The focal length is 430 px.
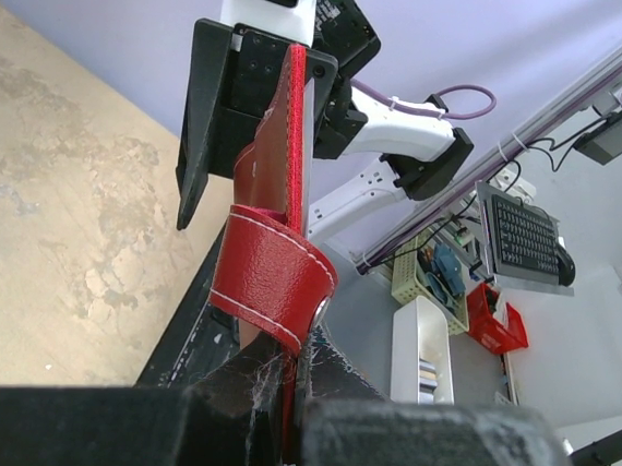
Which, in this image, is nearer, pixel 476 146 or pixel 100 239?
pixel 100 239

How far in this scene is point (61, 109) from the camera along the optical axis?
73.4 cm

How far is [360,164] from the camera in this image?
2.994 ft

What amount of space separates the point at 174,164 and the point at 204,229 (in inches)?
6.11

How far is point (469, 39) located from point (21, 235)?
75.2 centimetres

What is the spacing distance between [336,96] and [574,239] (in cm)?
280.0

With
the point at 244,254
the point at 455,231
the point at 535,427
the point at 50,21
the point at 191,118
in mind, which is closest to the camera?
the point at 535,427

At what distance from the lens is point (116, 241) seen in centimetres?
65.2

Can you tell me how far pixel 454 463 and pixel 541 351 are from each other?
3.416m

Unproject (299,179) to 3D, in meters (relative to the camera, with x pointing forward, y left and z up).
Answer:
(0.102, 0.003, 0.013)

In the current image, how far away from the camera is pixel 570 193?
245.0cm

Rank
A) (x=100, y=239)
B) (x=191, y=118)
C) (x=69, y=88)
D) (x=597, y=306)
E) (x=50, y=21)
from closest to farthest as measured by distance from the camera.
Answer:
(x=191, y=118), (x=100, y=239), (x=69, y=88), (x=50, y=21), (x=597, y=306)

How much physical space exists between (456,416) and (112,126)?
87.3 cm

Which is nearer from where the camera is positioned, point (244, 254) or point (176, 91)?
point (244, 254)

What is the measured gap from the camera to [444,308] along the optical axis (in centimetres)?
101.8

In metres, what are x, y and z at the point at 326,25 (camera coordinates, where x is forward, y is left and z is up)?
(0.323, -0.012, 0.157)

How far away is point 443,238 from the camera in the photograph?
4.801ft

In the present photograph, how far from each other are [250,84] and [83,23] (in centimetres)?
74.4

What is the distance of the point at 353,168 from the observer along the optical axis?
92.2 cm

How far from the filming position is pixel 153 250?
2.257ft

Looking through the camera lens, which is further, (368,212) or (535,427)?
(368,212)

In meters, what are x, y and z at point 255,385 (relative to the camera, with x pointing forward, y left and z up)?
(0.079, 0.010, -0.028)

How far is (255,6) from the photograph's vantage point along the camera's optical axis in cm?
26.3
